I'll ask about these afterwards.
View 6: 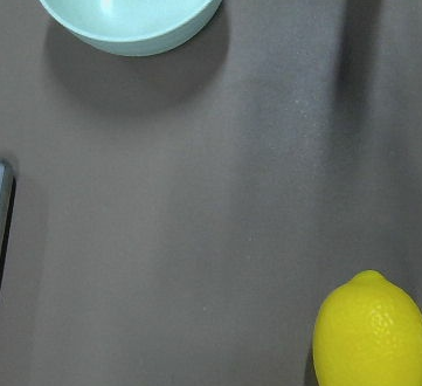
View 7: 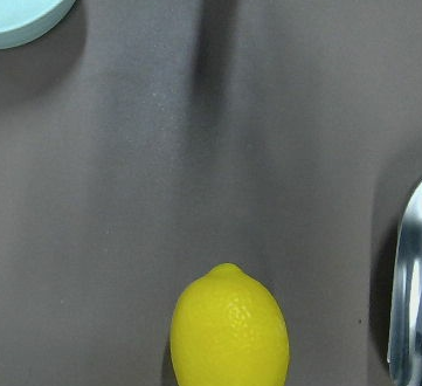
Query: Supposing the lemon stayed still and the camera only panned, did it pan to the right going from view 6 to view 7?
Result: yes
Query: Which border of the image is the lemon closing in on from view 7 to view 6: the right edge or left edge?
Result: right edge
